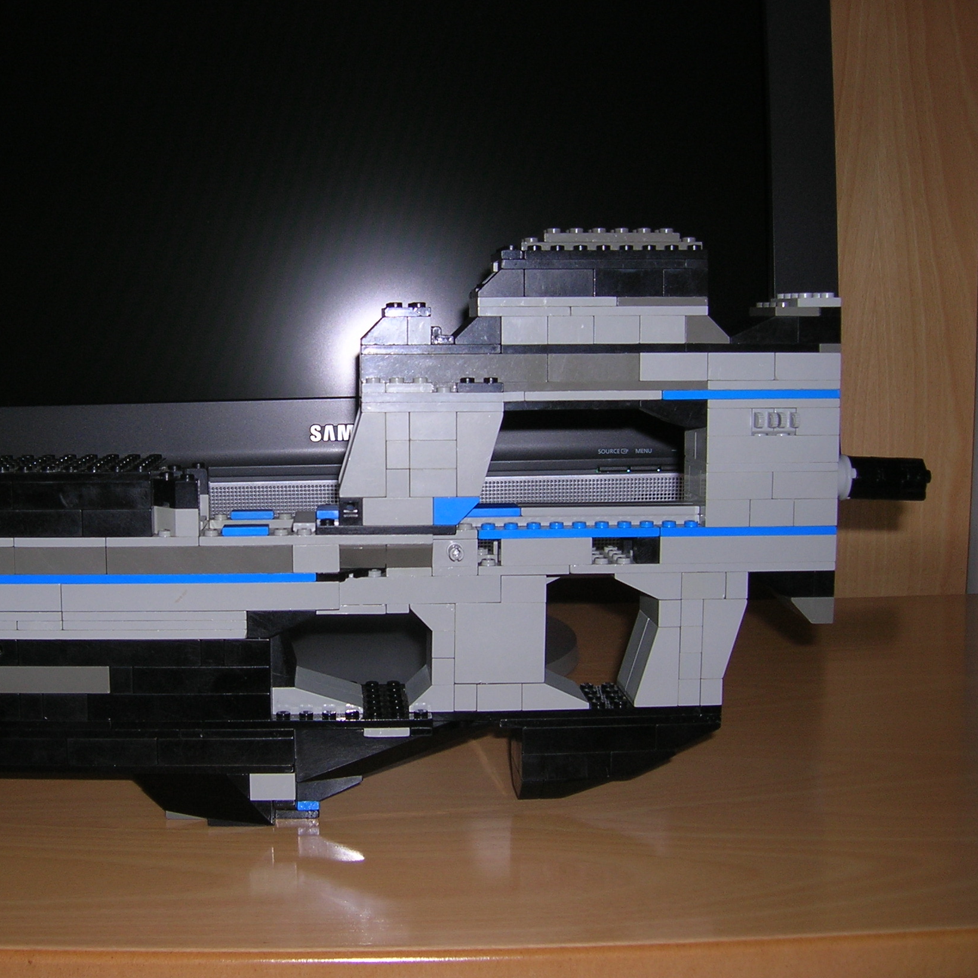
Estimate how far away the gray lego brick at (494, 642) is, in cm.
47.5
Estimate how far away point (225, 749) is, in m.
0.463
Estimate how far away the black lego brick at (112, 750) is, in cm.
46.9
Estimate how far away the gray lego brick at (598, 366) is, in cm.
46.7
